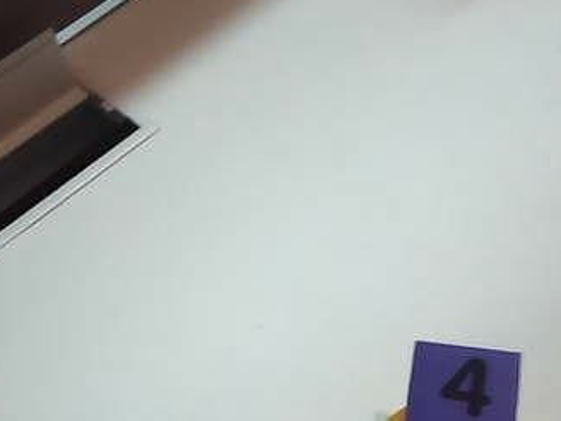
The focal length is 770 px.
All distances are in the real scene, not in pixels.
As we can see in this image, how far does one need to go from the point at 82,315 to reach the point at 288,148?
0.208 meters

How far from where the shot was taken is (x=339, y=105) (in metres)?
0.645

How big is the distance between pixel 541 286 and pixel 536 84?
0.619 ft

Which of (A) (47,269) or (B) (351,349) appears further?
(A) (47,269)

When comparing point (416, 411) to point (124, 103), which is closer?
point (416, 411)

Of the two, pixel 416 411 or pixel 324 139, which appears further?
pixel 324 139

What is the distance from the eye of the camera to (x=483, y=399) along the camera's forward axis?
0.366 metres

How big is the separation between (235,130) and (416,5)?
8.03 inches

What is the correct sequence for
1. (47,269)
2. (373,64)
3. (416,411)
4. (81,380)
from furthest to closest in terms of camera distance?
(373,64) > (47,269) > (81,380) > (416,411)

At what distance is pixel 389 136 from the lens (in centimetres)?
61.8

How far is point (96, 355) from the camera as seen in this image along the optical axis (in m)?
0.520

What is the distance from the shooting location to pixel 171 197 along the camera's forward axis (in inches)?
23.73

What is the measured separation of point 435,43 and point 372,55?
2.09 inches

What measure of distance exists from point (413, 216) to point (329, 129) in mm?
109

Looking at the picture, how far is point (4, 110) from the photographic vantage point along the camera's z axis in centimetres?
66.2

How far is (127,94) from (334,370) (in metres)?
0.325

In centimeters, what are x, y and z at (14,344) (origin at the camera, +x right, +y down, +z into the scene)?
(-18.7, 9.4, 53.2)

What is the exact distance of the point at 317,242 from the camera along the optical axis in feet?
1.840

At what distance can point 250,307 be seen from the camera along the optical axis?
20.92 inches

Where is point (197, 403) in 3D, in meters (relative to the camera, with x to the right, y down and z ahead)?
(-0.053, 0.124, 0.489)

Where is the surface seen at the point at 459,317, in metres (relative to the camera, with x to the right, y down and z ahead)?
(0.116, 0.070, 0.509)

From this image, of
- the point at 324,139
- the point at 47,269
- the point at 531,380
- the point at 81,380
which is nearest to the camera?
the point at 531,380

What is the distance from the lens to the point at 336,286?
535mm
